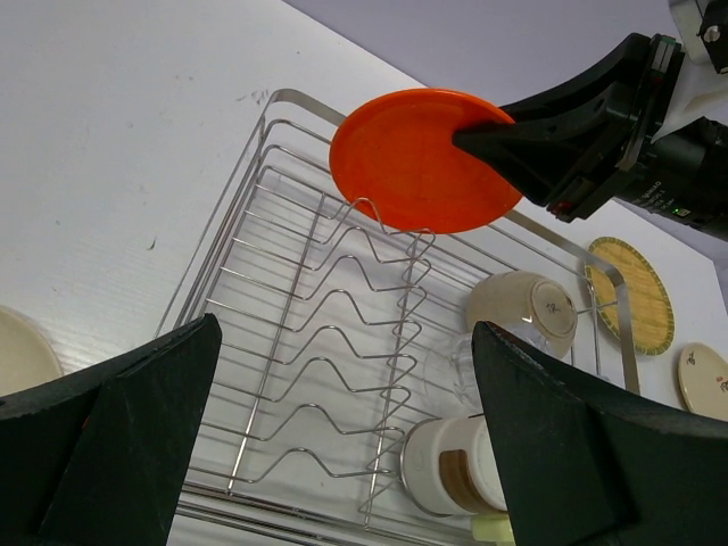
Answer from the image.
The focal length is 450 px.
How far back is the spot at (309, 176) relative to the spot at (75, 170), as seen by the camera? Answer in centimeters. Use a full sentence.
From the viewpoint, the spot at (309, 176) is farther than the spot at (75, 170) by approximately 10.6cm.
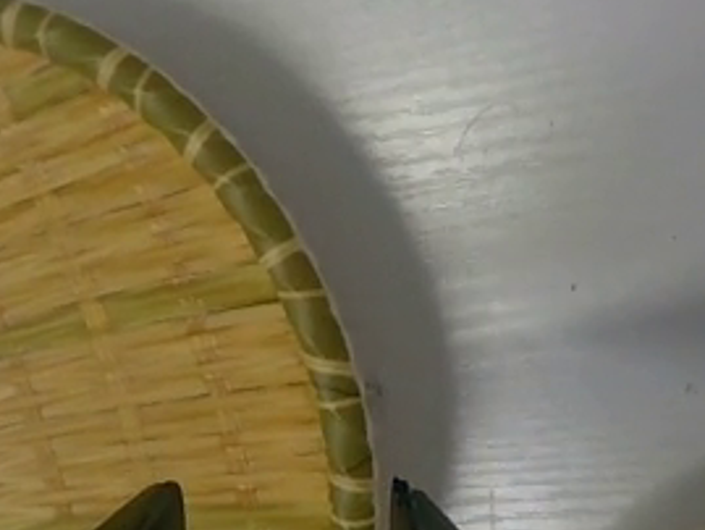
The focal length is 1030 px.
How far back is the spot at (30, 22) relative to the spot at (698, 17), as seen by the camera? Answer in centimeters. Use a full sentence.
From the viewpoint, the spot at (30, 22) is farther than the spot at (698, 17) by approximately 2.8cm.
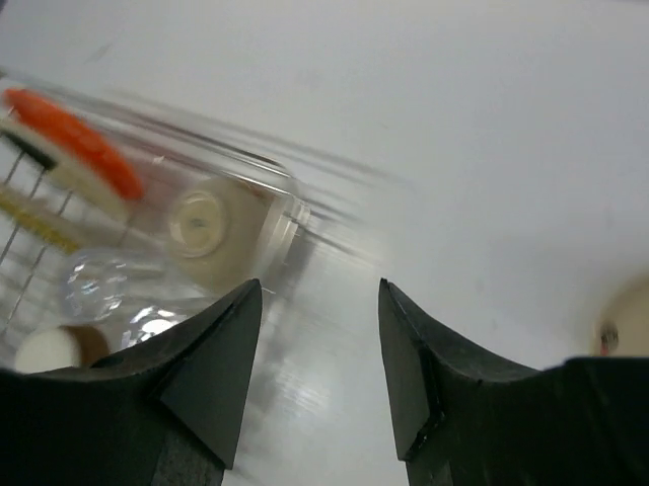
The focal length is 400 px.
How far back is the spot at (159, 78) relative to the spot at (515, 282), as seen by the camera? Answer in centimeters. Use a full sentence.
From the viewpoint, the spot at (159, 78) is farther than the spot at (515, 282) by approximately 16.2cm.
